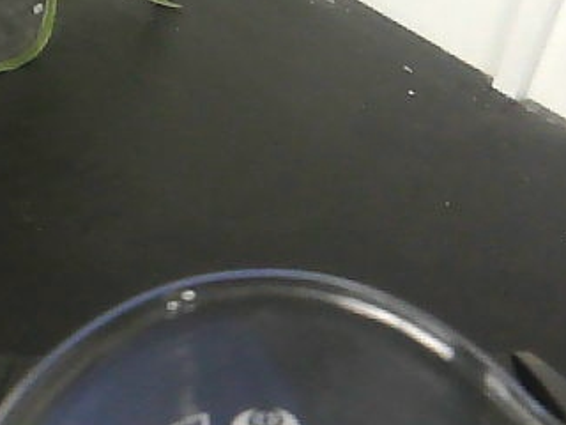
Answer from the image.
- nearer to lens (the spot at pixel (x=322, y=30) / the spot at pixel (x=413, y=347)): The spot at pixel (x=413, y=347)
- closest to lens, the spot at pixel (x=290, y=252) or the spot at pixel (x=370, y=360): The spot at pixel (x=370, y=360)
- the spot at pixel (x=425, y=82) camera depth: 739 mm
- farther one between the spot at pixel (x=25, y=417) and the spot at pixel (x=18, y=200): The spot at pixel (x=18, y=200)
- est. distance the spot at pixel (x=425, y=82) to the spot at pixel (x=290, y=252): 266 mm
